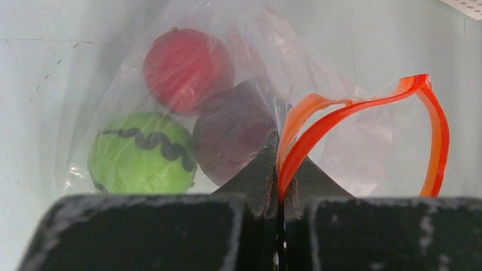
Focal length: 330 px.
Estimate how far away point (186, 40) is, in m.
0.31
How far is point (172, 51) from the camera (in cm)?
30.3
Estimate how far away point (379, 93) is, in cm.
41.6
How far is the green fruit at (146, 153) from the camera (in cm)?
27.0
